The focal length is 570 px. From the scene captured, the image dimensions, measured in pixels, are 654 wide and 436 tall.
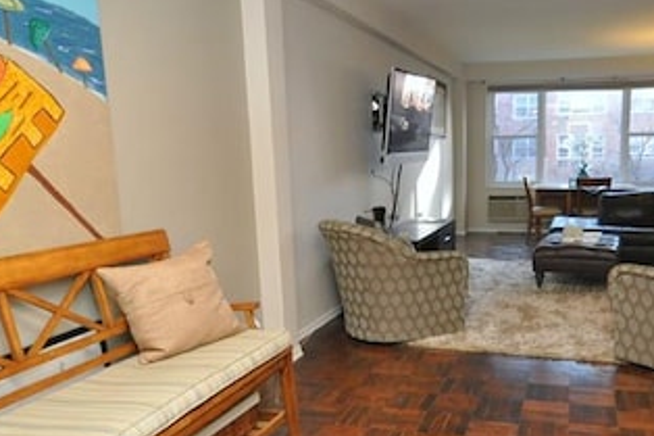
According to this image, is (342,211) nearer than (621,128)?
Yes

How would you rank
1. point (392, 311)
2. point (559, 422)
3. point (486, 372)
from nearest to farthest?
point (559, 422), point (486, 372), point (392, 311)

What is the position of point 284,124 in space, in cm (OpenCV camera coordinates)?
(-22, -55, 352)

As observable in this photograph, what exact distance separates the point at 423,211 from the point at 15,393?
17.7ft

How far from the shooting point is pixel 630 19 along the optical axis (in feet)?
17.0

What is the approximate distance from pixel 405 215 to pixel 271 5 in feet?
11.0

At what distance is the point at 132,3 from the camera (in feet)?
8.58

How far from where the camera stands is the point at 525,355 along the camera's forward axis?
3374 mm

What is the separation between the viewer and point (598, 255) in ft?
14.6

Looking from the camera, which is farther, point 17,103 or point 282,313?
point 282,313

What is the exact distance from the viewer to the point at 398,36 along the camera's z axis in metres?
5.42

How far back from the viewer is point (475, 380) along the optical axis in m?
3.10

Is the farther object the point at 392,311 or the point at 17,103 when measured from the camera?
the point at 392,311

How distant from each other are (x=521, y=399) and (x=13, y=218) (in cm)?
233

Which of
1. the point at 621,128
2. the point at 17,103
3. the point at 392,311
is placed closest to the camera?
the point at 17,103

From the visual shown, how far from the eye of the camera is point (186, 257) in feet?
8.19

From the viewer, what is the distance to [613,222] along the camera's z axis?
5919mm

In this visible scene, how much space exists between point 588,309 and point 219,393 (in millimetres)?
3162

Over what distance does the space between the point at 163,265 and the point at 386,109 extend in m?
2.82

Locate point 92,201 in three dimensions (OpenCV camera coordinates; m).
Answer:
(-0.86, -0.06, 2.40)

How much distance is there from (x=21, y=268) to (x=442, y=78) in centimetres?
633

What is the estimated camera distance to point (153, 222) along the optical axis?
2739mm

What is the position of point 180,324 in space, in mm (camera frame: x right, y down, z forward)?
(-524, 404, 2282)
